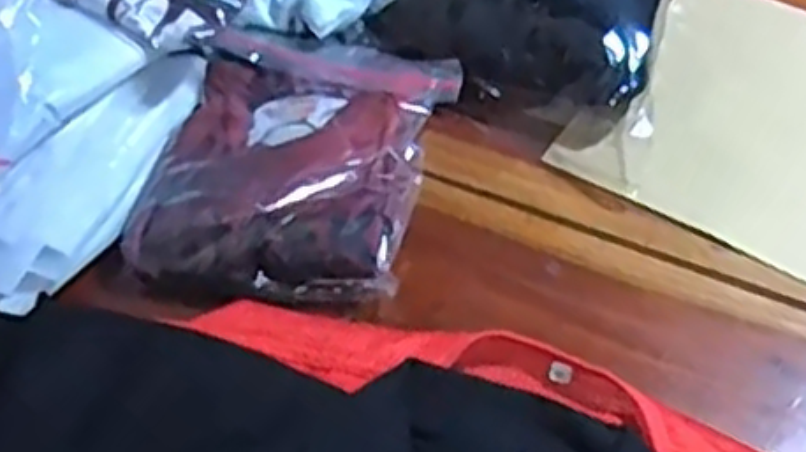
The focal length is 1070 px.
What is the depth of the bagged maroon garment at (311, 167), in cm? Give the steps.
Opposite edges: (328, 43), (244, 298)
Physical span ≈ 18.2 cm
Span in the image = √((328 − 244)² + (298 − 43)²) = 268 px
Depth = focal length × physical span ÷ span in the image = 1070 × 18.2 ÷ 268 = 72.7 cm
